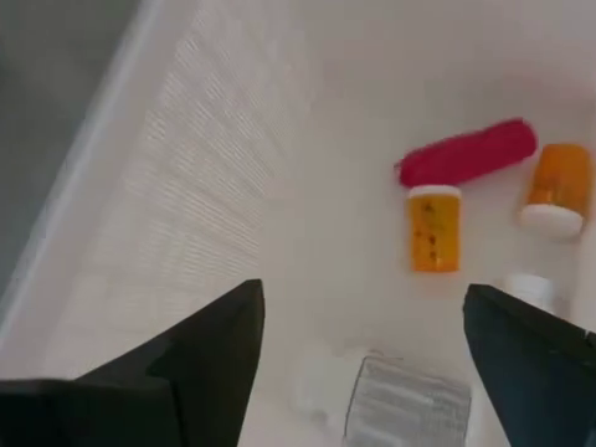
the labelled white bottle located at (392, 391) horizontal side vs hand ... right
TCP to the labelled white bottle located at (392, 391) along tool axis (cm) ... 16
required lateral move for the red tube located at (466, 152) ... right
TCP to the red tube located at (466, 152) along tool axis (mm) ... 255
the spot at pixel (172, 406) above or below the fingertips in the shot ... below
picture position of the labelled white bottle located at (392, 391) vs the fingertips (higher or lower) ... lower
